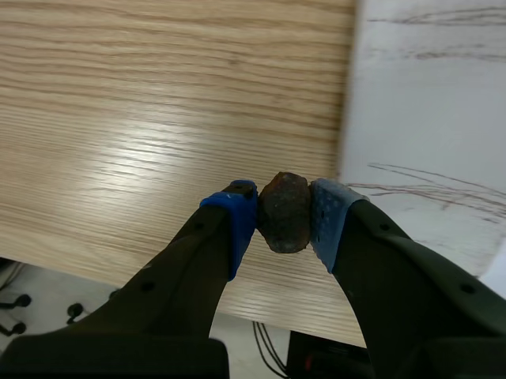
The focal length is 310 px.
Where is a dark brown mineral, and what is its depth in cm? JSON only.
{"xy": [283, 213], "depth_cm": 12.9}
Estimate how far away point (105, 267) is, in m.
0.209
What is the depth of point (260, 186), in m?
0.142
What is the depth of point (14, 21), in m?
0.132
